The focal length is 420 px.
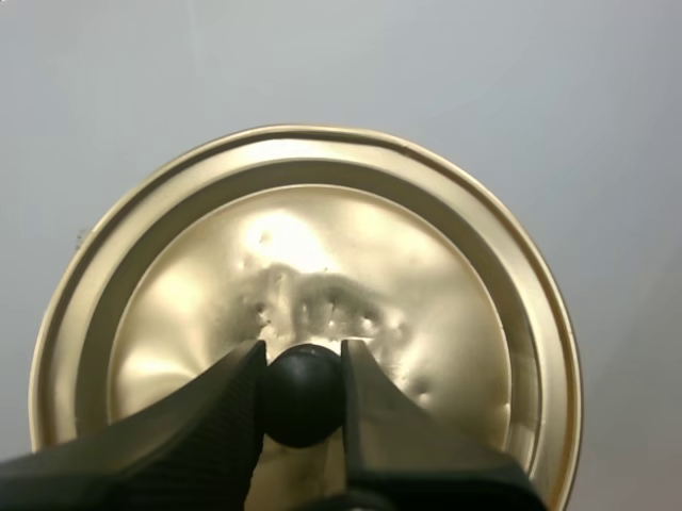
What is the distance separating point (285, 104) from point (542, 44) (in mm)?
162

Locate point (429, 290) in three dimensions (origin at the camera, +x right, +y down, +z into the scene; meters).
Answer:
(0.029, 0.014, 0.145)

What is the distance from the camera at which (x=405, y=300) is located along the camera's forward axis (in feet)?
0.474

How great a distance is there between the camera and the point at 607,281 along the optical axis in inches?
8.87

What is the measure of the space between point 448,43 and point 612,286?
0.562 ft

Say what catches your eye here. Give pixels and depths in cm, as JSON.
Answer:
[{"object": "lid", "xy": [321, 257], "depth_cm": 14.6}]

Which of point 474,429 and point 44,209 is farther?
point 44,209

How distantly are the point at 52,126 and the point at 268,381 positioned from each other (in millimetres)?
228

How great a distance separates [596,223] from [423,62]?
0.137 m

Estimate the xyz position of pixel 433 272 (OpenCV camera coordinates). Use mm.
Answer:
(30, 8, 146)

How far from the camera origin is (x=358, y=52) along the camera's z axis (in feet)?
0.828

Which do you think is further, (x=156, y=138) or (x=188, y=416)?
(x=156, y=138)

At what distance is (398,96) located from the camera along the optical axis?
9.70 inches

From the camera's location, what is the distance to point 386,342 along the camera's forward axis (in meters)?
0.143

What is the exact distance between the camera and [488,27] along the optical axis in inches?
10.04

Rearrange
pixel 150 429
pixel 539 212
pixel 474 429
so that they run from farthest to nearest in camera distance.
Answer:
1. pixel 539 212
2. pixel 474 429
3. pixel 150 429

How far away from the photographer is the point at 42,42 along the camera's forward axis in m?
0.254

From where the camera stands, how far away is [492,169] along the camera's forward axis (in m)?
0.236
